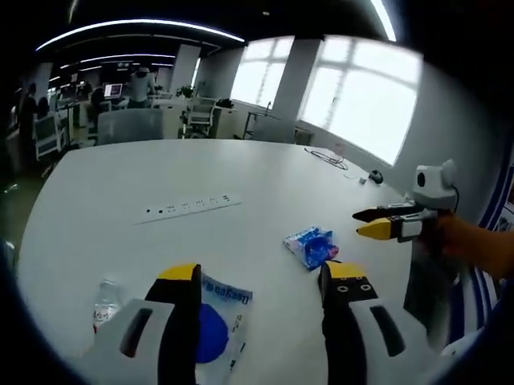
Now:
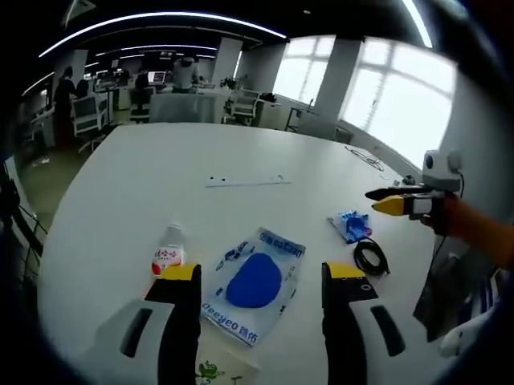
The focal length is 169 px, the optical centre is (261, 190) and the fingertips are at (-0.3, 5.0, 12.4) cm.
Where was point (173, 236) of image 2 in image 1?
[106, 290]
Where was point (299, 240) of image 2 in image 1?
[247, 278]
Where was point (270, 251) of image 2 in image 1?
[211, 299]
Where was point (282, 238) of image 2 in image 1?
[223, 284]
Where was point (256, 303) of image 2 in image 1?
[203, 358]
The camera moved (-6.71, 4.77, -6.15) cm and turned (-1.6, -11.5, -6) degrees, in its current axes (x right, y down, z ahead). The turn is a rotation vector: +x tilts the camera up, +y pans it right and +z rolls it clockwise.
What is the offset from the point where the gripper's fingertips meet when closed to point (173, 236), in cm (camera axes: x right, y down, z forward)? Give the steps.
In image 1: (106, 290)
Lens distortion: too large to triangulate
Depth by eye: about 23.3 cm
Right of the camera: about -13.9 cm
Down from the camera: about 7.2 cm
Offset = (right, down, depth) - fingertips = (-13.9, 7.2, 23.3) - (-0.3, 5.0, 12.4) = (-13.6, 2.2, 10.9) cm
Between the fingers? no
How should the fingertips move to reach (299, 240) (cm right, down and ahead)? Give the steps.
In image 1: (247, 278)
Lens distortion: too large to triangulate
Depth by eye: about 35.6 cm
Right of the camera: about 8.3 cm
Down from the camera: about 11.0 cm
Offset = (right, down, depth) - fingertips = (8.3, 11.0, 35.6) - (-0.3, 5.0, 12.4) = (8.6, 6.0, 23.2) cm
Between the fingers? no
